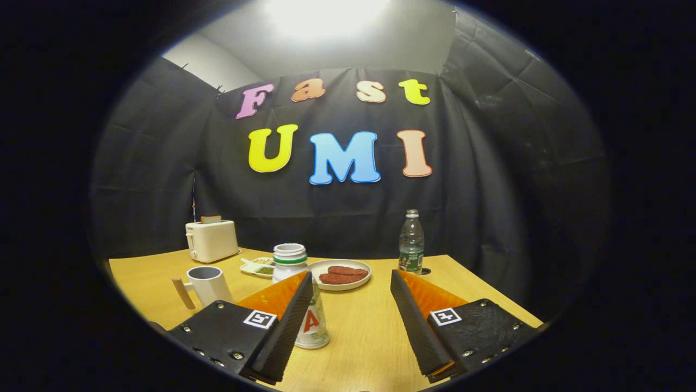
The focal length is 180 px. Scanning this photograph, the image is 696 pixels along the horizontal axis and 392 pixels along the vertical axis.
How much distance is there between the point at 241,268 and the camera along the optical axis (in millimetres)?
436

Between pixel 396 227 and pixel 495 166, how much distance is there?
58.4cm

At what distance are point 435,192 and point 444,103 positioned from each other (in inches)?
23.53

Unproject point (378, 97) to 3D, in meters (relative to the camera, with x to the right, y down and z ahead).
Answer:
(0.140, -0.648, 0.796)

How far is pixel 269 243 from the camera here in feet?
2.712

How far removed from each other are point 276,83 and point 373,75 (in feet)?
2.160

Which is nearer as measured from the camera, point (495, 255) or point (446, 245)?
point (495, 255)

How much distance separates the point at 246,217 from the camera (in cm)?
84.8

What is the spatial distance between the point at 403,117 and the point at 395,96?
0.174 m

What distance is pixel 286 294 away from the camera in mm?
103

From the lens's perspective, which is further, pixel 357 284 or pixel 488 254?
pixel 488 254

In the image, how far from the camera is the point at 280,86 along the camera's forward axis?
868 mm

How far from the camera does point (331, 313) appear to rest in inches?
11.27

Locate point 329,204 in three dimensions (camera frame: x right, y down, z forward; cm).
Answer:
(-10.1, 1.1, 80.1)

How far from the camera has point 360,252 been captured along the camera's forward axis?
77.9 cm

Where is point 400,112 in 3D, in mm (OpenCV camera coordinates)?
(248, -528, 783)

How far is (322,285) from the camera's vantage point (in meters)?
0.368

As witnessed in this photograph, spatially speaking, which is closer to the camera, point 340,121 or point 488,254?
point 488,254

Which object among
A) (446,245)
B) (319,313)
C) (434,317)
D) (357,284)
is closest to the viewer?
(434,317)

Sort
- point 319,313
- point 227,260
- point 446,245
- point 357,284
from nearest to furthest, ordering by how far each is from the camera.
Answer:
1. point 319,313
2. point 357,284
3. point 227,260
4. point 446,245

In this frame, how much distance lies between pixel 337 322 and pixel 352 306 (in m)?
0.067

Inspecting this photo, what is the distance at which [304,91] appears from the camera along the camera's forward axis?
0.842m

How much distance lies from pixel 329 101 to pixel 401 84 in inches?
17.15
